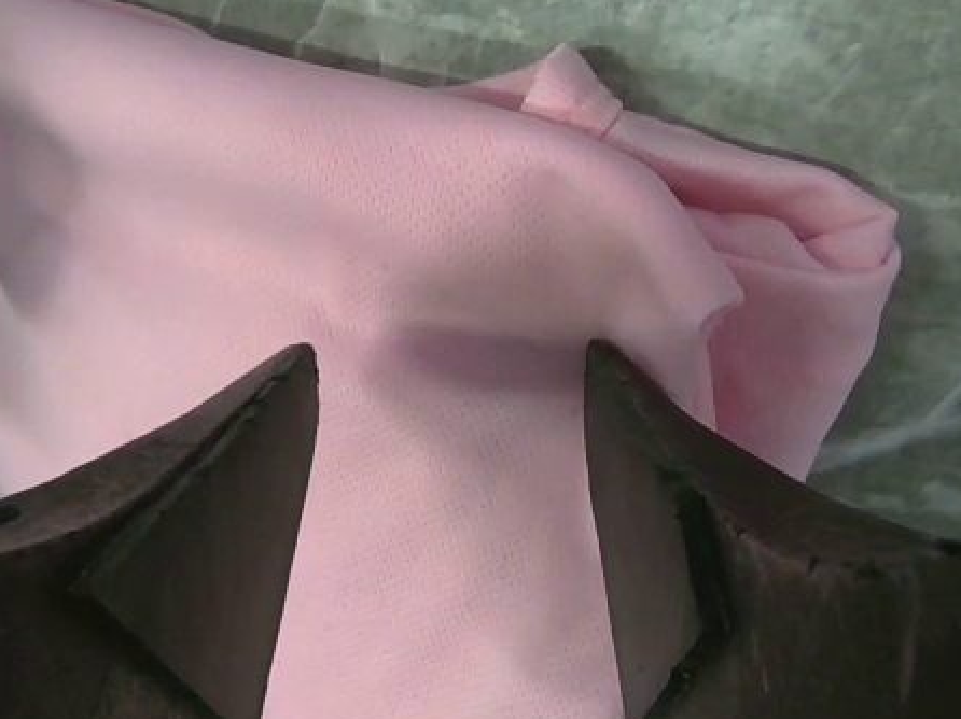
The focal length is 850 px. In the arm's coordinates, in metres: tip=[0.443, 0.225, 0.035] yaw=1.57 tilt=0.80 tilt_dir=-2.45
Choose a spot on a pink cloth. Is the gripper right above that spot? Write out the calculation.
Pink cloth: at (162, 203)
Where the gripper would land: (464, 358)
Gap right in the picture ~ -0.076 m
Gap up in the picture ~ 0.020 m
Picture right, in the arm's axes = (cos(yaw), sin(yaw)) = (cos(1.57), sin(1.57)) = (0.001, 1.000)
Picture up, in the arm's axes = (-sin(yaw), cos(yaw)) = (-1.000, 0.001)
Move = gap right * picture right + gap up * picture up = -0.076 * (0.001, 1.000) + 0.020 * (-1.000, 0.001) = (-0.020, -0.076) m
Target = tip + move = (0.443, 0.225) + (-0.020, -0.076) = (0.423, 0.149) m
Distance to move = sqrt((-0.020)**2 + (-0.076)**2) = 0.079 m
Lined up (within 0.02 m)? 0.079 >= 0.02, so no
